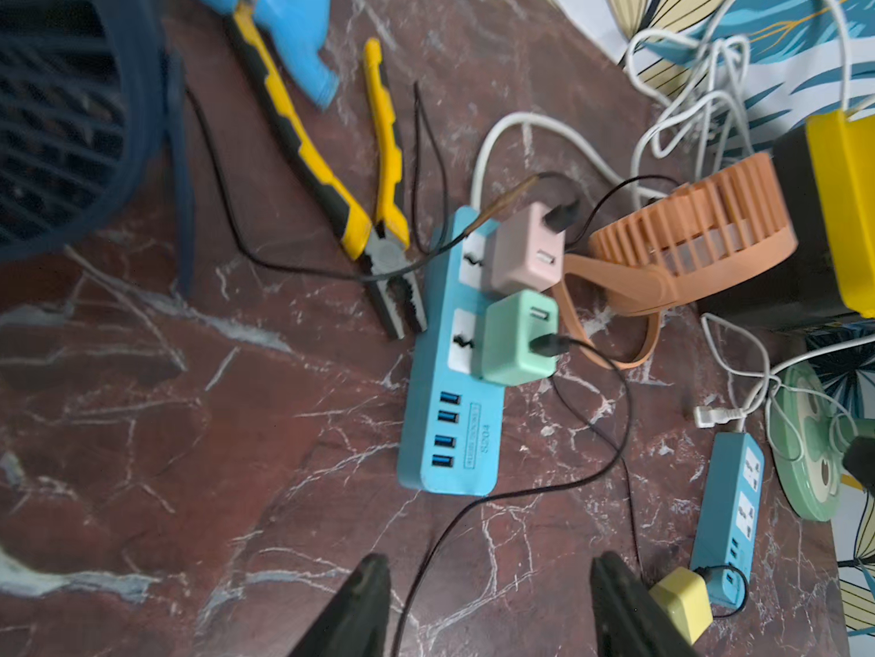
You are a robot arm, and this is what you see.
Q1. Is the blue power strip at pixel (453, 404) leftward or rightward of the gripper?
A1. Left

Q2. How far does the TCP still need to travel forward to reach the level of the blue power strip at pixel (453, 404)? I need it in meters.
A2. Approx. 0.117 m

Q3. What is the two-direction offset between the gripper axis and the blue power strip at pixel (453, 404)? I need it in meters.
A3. Left by 0.019 m, then down by 0.036 m

